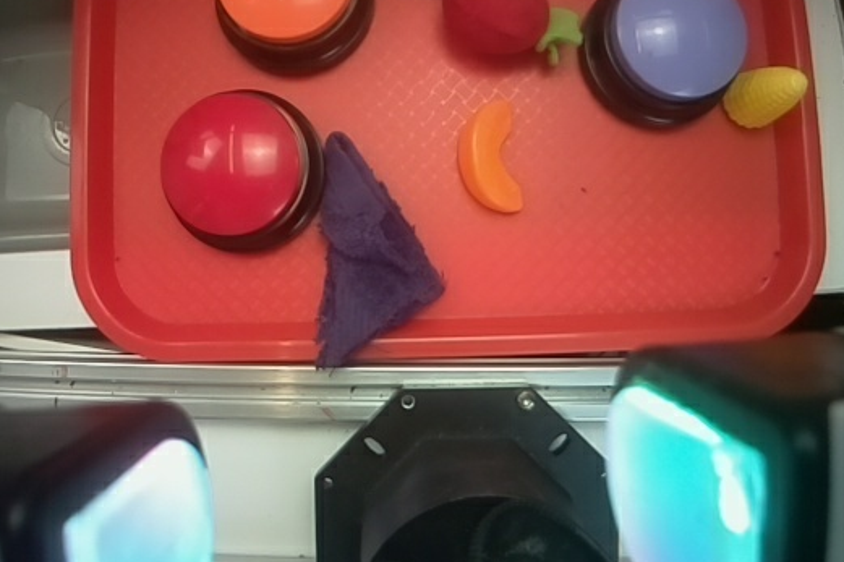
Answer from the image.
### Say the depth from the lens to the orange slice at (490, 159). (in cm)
27.4 cm from the camera.

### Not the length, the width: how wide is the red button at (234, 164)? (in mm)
Somewhere near 78 mm.

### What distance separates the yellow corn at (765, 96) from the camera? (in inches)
Its depth is about 10.6 in.

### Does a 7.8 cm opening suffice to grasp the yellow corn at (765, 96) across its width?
Yes.

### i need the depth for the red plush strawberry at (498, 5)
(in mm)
About 252 mm from the camera.

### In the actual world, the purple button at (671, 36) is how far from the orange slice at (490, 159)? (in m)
0.109 m

